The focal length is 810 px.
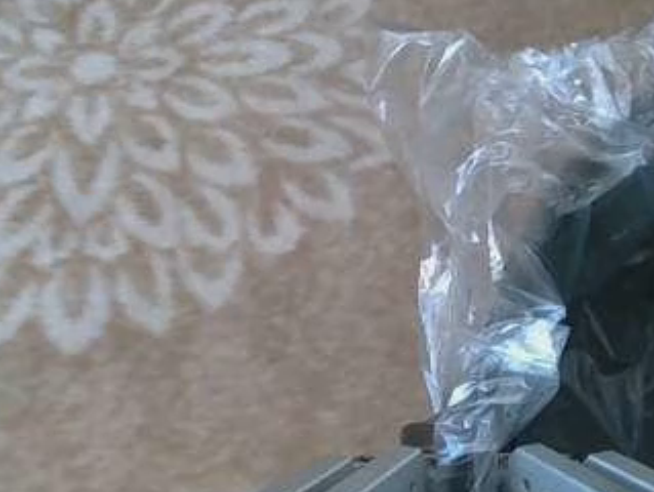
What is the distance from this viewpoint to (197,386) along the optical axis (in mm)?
480

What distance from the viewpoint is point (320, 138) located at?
0.571 m

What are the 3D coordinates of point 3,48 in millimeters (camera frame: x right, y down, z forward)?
(-235, -145, 620)

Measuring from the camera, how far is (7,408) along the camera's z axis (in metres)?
0.477

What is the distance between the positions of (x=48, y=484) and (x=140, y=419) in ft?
0.189

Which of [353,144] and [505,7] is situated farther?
[505,7]

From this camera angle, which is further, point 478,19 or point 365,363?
point 478,19

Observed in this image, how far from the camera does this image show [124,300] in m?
0.510

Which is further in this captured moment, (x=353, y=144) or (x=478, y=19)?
(x=478, y=19)

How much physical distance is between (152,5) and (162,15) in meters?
0.014

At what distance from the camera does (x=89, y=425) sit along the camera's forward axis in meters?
0.470

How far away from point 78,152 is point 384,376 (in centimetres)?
26.1

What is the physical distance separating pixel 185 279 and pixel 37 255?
0.095 meters

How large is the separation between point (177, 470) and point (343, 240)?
0.173 meters

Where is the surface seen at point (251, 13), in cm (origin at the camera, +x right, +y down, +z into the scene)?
(-5.7, -18.0, 63.5)

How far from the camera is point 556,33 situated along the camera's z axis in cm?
62.3

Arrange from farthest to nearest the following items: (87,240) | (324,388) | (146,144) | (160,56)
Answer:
(160,56) > (146,144) > (87,240) > (324,388)

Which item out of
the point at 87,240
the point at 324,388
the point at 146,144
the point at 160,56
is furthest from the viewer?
the point at 160,56

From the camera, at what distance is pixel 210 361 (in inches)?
19.19

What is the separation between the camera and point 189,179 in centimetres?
55.6

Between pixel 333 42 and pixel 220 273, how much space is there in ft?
0.697

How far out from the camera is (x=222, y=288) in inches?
20.17

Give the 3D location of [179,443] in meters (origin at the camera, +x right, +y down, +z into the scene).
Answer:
(-0.081, 0.111, 0.462)
